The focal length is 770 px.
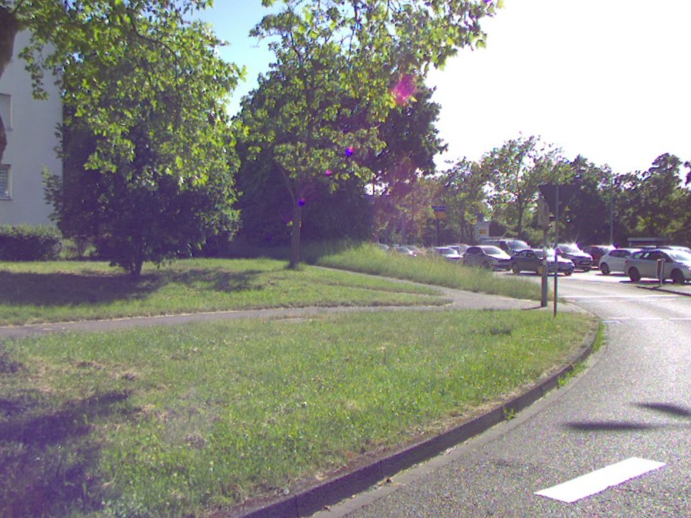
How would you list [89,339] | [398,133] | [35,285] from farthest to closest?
1. [398,133]
2. [35,285]
3. [89,339]

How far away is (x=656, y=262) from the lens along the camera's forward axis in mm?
37643

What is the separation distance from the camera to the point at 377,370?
847 cm

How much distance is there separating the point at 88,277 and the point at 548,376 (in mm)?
13665

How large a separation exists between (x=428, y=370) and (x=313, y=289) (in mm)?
13115

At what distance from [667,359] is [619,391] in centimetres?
318

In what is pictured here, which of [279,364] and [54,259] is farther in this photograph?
[54,259]

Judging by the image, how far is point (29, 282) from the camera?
17.1 m

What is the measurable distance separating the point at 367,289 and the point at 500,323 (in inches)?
313

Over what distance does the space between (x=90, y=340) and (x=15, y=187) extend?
2239 cm

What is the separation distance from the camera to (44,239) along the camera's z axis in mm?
25528

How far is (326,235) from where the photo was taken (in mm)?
40608

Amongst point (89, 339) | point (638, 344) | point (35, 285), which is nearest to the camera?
point (89, 339)

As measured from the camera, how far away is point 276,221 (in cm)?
4131

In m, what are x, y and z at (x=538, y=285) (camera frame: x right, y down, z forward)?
(6.59, 0.86, 27.80)

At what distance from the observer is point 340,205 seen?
42814 mm

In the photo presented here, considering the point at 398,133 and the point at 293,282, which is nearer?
the point at 293,282

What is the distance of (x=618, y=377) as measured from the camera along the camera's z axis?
9970mm

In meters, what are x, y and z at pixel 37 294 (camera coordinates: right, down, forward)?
(-6.74, 0.76, 16.06)

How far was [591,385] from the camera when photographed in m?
9.29

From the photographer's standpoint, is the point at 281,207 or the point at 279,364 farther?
the point at 281,207

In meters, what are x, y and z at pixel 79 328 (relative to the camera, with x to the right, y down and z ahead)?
(-4.28, 1.08, 11.91)

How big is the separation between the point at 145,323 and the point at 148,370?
5170 mm
